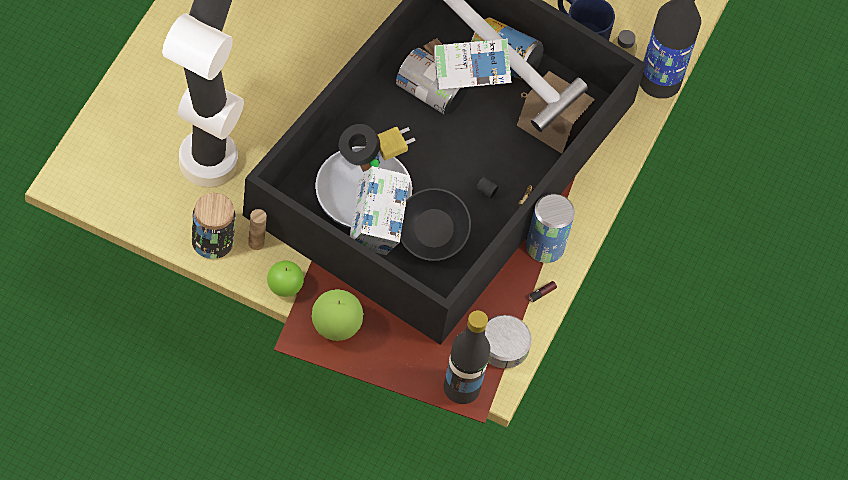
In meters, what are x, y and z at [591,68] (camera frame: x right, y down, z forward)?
(0.289, -0.296, 4.535)

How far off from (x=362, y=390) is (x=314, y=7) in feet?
2.628

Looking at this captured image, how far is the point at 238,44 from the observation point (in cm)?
454.2

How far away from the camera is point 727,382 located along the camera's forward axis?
5.078 meters

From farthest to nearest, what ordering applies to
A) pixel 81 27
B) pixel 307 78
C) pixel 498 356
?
pixel 81 27
pixel 307 78
pixel 498 356

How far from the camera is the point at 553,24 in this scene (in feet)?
14.791

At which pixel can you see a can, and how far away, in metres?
(507, 341), 4.254 metres

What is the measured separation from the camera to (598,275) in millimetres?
5171

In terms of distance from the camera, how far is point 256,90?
449.8cm

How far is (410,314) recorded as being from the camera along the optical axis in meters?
4.264

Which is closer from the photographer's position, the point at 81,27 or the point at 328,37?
the point at 328,37

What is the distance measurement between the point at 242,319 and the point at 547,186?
0.946 m

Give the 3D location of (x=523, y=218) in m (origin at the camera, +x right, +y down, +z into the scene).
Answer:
(0.162, -0.035, 4.290)

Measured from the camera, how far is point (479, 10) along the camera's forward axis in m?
4.611

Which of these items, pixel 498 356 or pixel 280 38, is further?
pixel 280 38

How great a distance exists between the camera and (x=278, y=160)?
4.318 metres

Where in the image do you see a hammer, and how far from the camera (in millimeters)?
[524,70], 4413 millimeters

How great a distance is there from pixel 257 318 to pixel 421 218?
78.0cm

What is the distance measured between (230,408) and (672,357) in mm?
863
